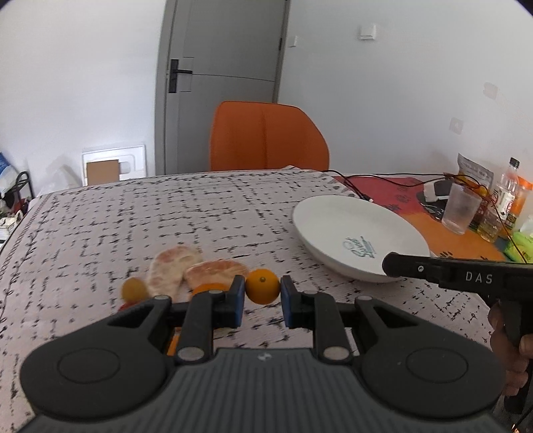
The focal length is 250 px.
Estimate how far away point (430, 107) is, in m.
0.721
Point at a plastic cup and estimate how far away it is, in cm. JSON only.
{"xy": [463, 203], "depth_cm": 42.3}
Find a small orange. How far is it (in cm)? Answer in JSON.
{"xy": [262, 281], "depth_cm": 14.2}
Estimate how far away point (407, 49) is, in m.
0.719
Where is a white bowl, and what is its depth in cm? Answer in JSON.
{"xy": [348, 233], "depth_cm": 37.2}
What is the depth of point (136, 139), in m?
1.454
